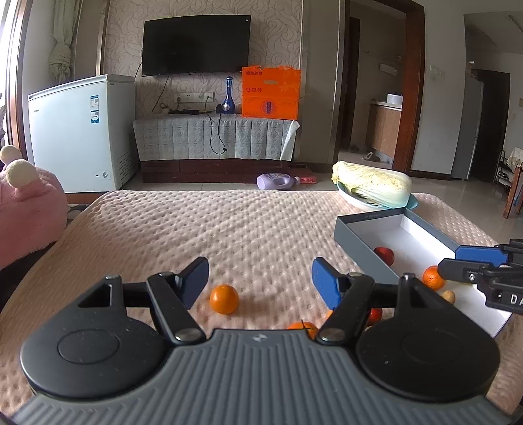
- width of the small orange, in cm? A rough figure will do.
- About 3 cm, judging by the image.
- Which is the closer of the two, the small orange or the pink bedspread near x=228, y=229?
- Going with the small orange.
